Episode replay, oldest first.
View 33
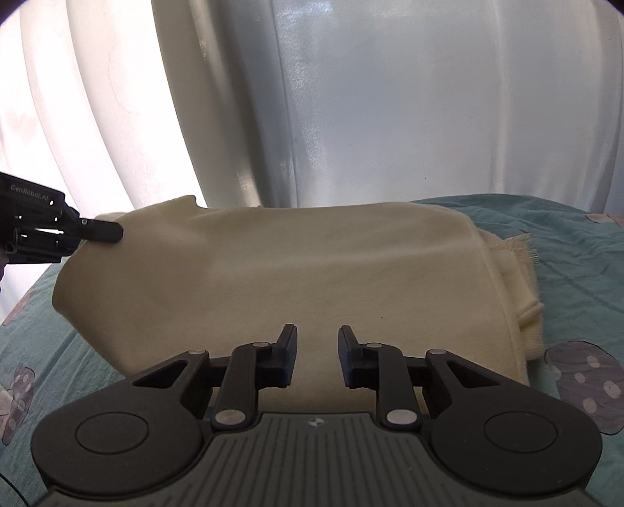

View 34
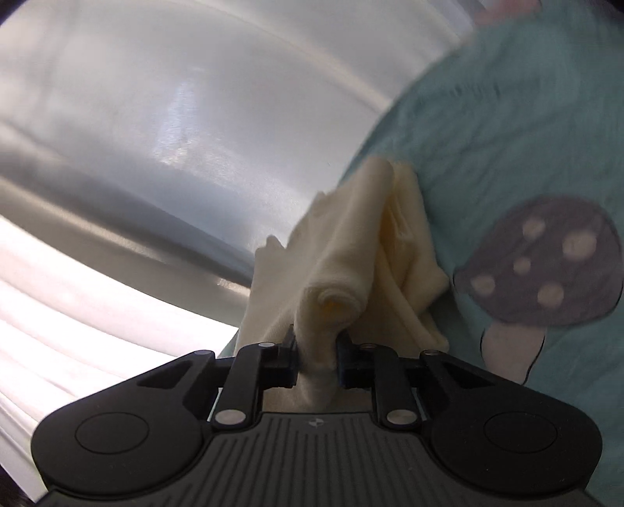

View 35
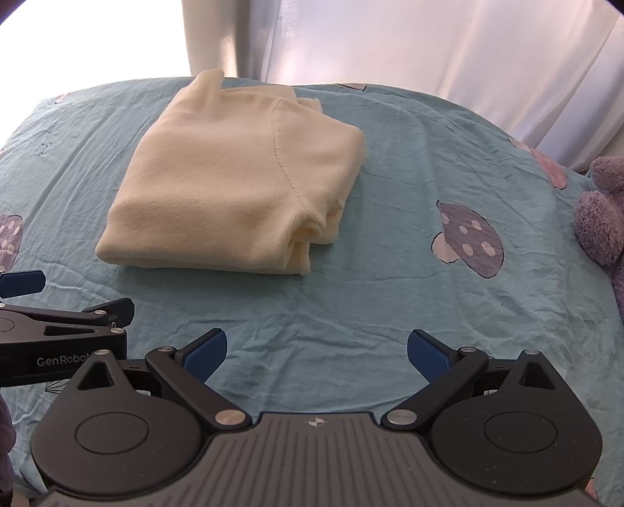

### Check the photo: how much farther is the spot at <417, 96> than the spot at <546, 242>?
about 15.9 centimetres

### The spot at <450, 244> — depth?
about 27.1 centimetres

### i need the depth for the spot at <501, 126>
about 47.2 centimetres

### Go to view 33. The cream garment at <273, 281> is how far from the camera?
about 24.4 centimetres

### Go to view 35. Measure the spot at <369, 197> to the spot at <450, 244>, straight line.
about 9.5 centimetres

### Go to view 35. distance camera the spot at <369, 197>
about 28.4 centimetres

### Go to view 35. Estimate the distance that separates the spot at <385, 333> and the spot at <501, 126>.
about 54.0 centimetres

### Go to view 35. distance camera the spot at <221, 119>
about 29.0 centimetres

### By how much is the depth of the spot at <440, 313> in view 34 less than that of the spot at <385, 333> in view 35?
8.7 centimetres

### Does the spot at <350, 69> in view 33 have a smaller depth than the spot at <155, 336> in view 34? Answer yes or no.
yes

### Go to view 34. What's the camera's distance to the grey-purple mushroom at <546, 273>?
about 9.6 centimetres

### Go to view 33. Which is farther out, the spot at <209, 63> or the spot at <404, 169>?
the spot at <404, 169>

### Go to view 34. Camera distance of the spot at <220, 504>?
about 3.2 centimetres

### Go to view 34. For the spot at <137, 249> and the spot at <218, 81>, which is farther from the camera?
the spot at <137, 249>

